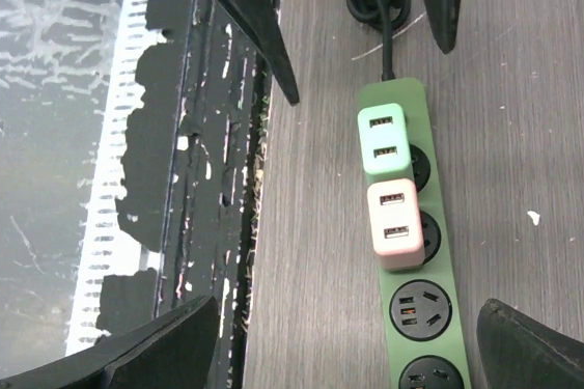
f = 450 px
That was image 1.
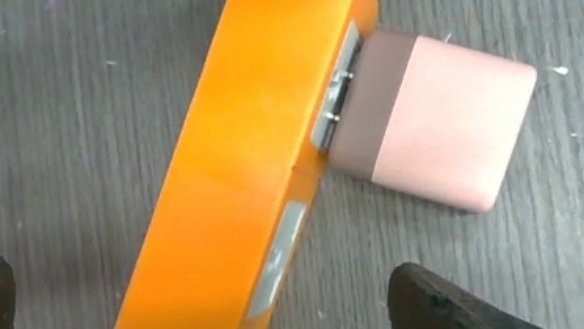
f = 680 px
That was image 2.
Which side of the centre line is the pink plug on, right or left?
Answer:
Right
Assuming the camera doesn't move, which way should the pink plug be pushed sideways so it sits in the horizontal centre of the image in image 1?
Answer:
Left
